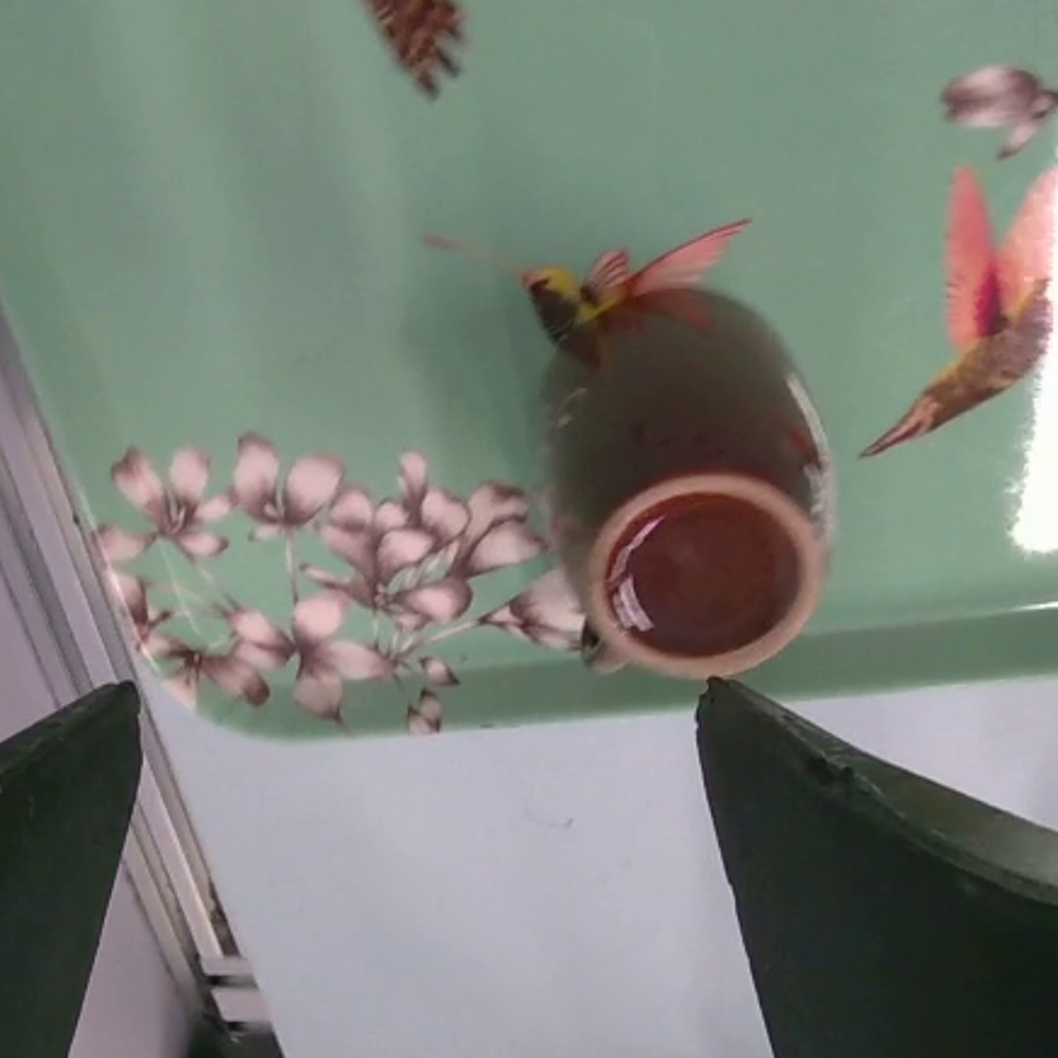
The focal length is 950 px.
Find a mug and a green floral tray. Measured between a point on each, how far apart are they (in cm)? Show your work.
Mug: pixel (690, 462), depth ≈ 16.4 cm
Green floral tray: pixel (285, 389), depth ≈ 25.5 cm
Difference in the image plane ≈ 9.0 cm
Depth difference = 25.5 - 16.4 = 9.1 cm
Distance = sqrt(difference in the image plane^2 + depth difference^2) = sqrt(9.0^2 + 9.1^2) = 12.8 cm
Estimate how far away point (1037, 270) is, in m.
0.22
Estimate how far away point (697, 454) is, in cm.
16.5
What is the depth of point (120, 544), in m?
0.27
